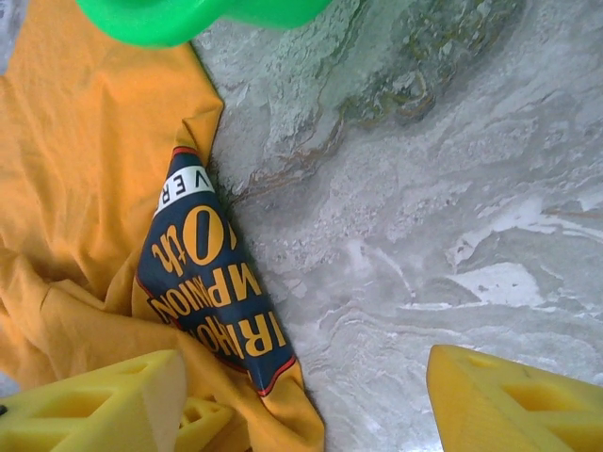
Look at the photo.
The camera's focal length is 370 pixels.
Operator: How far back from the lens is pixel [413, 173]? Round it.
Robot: About 18 centimetres
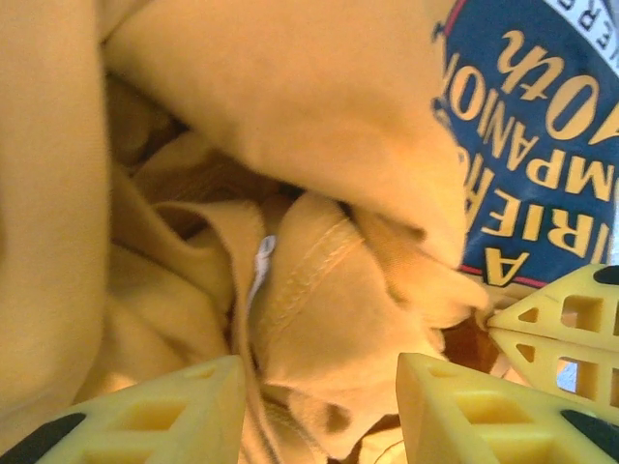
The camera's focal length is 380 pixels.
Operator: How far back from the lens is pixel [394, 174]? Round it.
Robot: About 10 centimetres
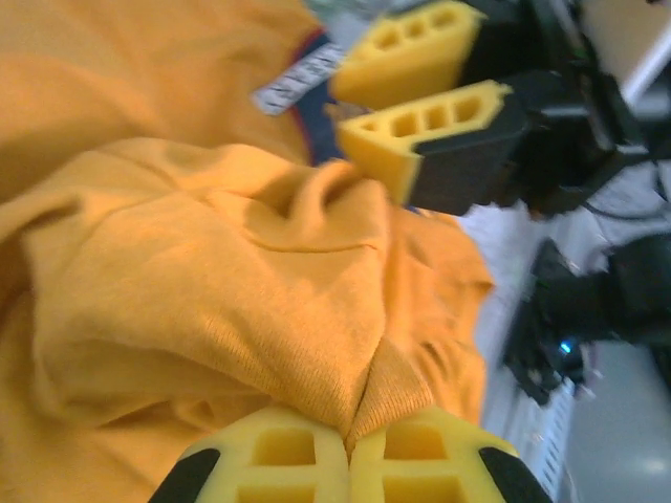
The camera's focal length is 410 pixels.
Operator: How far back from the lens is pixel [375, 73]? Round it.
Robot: About 18 centimetres
